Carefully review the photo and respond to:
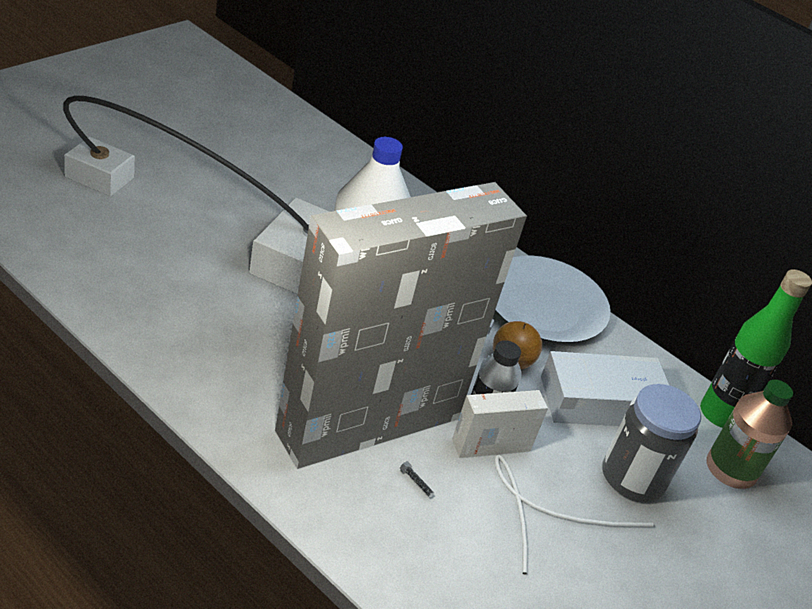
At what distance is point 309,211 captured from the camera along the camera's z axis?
55.95 inches

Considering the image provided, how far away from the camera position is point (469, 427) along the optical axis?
118.5 cm

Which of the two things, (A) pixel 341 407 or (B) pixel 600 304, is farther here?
(B) pixel 600 304

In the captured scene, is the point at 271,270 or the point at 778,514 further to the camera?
the point at 271,270

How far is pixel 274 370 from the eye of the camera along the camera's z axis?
49.93 inches

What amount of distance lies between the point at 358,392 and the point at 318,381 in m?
0.064

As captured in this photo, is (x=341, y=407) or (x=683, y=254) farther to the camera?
(x=683, y=254)

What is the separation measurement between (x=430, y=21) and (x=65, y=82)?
2.123 ft

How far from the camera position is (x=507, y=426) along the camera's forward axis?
120.3cm

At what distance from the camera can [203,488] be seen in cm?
185.9

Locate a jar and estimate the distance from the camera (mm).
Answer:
[651, 442], 1158 mm

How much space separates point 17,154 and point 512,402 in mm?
800

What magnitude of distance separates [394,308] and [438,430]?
0.798ft

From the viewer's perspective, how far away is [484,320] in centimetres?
115.4

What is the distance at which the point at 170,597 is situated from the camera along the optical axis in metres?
1.687

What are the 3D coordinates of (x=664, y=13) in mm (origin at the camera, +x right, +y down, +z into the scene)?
(387, -436, 1577)

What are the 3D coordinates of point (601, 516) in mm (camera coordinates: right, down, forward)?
(222, 241, 1196)

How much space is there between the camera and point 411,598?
1.067 meters
